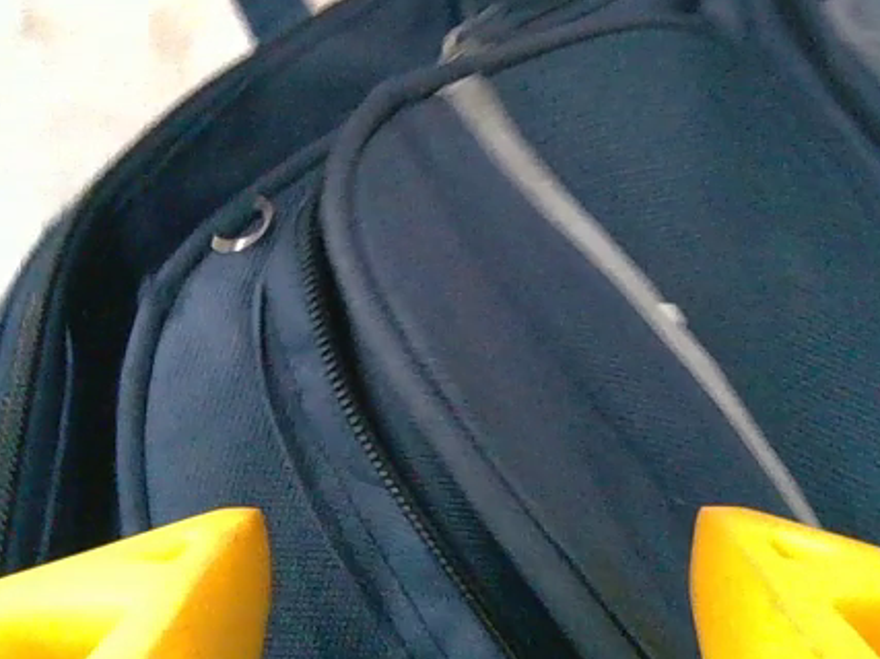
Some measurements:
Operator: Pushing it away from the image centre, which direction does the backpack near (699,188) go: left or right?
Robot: Right.
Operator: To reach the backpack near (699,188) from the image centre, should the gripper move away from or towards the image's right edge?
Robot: Towards.
